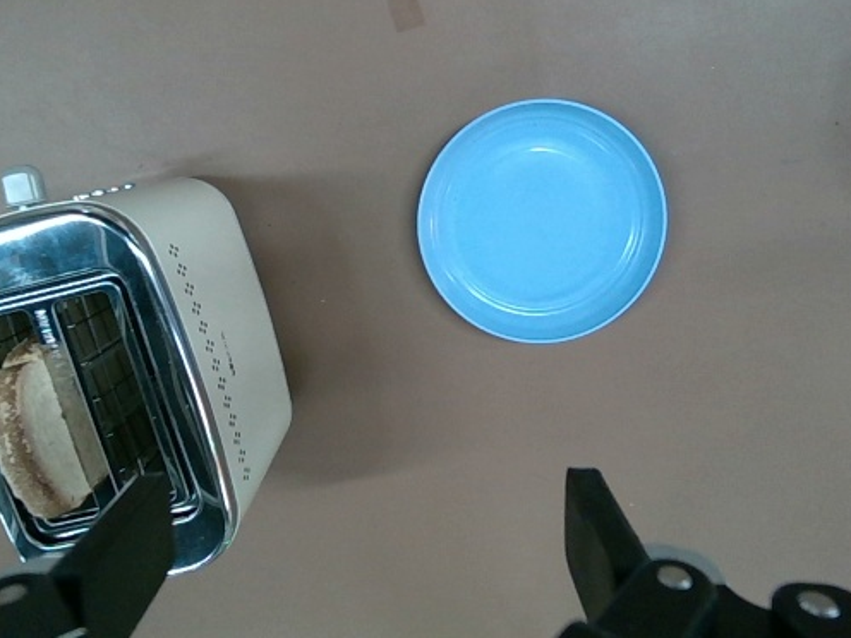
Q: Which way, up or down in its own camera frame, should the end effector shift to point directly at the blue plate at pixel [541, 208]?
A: It has to go up to point at the blue plate.
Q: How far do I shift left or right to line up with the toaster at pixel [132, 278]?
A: About 15.6 centimeters to the left.
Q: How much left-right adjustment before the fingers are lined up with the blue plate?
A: Around 11.3 centimeters to the right.
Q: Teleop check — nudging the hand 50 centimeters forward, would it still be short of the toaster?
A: No
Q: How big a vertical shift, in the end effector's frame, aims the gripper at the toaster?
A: Jog 1.6 centimeters up.
